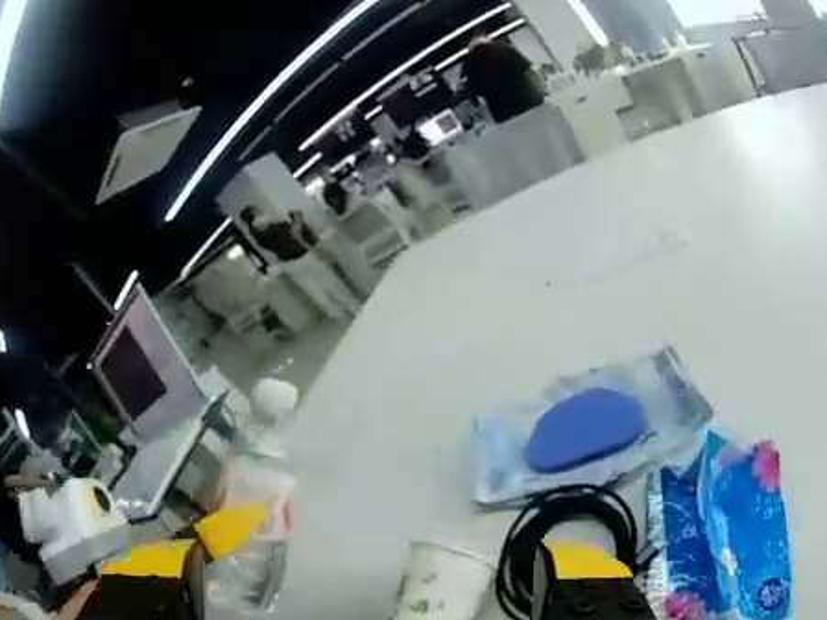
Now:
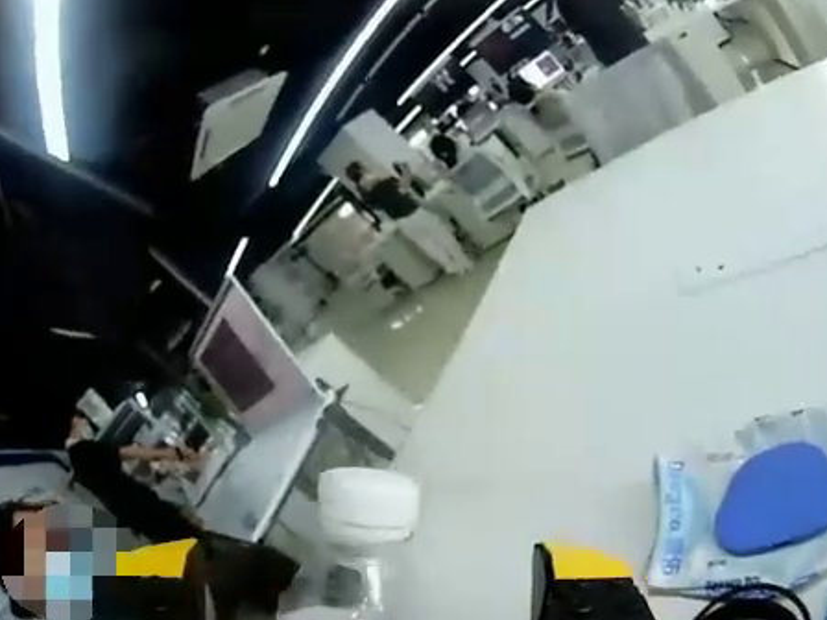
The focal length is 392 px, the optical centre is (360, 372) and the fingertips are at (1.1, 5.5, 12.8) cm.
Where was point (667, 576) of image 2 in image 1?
[490, 494]
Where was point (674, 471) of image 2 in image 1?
[490, 422]
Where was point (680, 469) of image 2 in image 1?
[495, 421]
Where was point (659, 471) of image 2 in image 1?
[478, 424]
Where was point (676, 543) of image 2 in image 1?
[495, 471]
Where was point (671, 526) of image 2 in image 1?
[489, 461]
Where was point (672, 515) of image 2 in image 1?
[490, 453]
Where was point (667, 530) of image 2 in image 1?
[486, 464]
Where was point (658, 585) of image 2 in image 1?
[482, 501]
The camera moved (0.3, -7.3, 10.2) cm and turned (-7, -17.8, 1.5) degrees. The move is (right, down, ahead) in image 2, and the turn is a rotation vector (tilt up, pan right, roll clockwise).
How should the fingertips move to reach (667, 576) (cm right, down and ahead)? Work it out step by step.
Same point in image 1: (490, 494)
Lens distortion: too large to triangulate
Depth by eye ≈ 17.5 cm
Right of the camera ≈ 20.8 cm
Down from the camera ≈ 13.9 cm
Offset = (right, down, depth) − fingertips = (20.8, 13.9, 17.5) − (1.1, 5.5, 12.8) = (19.7, 8.4, 4.7) cm
Between the fingers? no
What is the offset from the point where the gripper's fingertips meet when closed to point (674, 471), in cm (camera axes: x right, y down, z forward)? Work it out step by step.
Same point in image 1: (490, 422)
Lens distortion: too large to triangulate
Depth by eye ≈ 21.6 cm
Right of the camera ≈ 23.6 cm
Down from the camera ≈ 7.5 cm
Offset = (right, down, depth) − fingertips = (23.6, 7.5, 21.6) − (1.1, 5.5, 12.8) = (22.5, 2.0, 8.8) cm
Between the fingers? no
